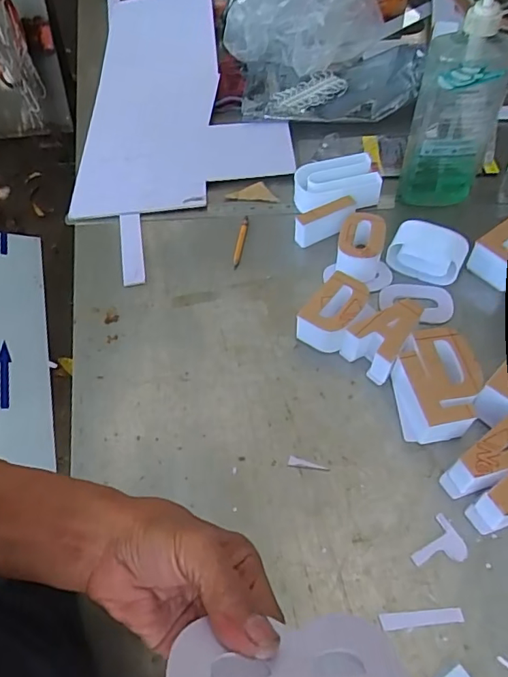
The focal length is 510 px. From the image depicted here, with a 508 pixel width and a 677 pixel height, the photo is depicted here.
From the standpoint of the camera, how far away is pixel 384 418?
0.53m

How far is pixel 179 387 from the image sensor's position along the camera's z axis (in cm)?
56.6

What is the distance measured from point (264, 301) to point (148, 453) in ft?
0.74

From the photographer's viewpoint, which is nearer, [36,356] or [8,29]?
[36,356]

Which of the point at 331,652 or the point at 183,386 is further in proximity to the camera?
the point at 183,386

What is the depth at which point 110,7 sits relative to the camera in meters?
1.14

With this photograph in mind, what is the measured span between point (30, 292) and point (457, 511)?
150.2 cm

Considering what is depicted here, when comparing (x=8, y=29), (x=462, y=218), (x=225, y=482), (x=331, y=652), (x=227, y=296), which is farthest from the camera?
(x=8, y=29)

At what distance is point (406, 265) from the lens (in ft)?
2.07

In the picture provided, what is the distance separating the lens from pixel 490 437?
472mm

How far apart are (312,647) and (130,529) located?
11.3 cm

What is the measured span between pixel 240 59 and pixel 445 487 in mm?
767

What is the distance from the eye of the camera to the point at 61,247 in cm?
179.7

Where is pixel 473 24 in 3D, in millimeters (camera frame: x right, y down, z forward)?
(232, -333, 536)

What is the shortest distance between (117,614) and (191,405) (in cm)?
27.2

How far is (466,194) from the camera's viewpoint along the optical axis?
71.0 cm

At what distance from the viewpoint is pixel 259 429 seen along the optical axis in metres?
0.53

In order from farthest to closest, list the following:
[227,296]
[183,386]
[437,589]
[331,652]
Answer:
[227,296] → [183,386] → [437,589] → [331,652]

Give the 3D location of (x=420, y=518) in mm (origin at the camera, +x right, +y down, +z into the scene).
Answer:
(152, 164, 482)

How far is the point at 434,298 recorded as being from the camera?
2.036 ft

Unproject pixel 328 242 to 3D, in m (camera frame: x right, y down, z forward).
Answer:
(0.099, -0.127, 0.677)

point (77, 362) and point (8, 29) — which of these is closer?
point (77, 362)

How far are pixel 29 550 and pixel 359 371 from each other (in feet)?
1.24
